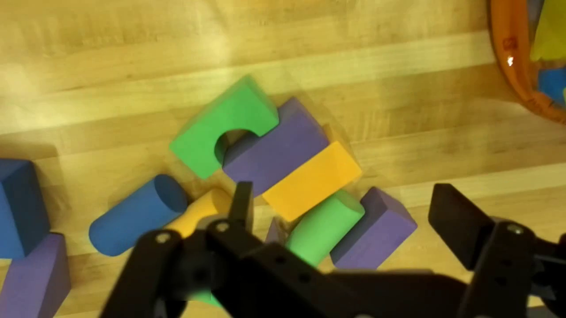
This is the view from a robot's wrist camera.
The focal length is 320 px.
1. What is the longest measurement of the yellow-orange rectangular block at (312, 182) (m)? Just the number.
0.073
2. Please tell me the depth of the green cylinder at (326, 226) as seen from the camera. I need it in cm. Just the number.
26.3
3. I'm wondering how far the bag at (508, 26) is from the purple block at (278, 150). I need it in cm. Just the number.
18.3
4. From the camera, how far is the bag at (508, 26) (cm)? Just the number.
22.7
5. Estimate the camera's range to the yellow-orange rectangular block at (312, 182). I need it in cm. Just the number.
24.6
